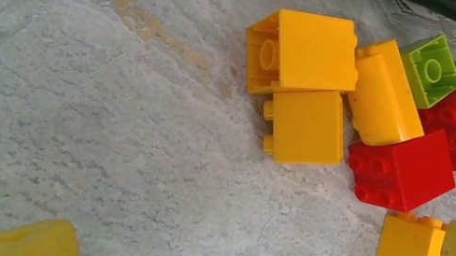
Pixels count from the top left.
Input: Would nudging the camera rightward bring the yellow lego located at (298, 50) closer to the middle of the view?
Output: yes
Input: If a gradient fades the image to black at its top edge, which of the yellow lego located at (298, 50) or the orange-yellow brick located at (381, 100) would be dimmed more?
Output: the yellow lego
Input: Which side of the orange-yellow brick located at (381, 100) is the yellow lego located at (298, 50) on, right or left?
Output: left
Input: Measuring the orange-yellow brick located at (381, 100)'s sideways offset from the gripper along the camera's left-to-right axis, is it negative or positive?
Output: positive
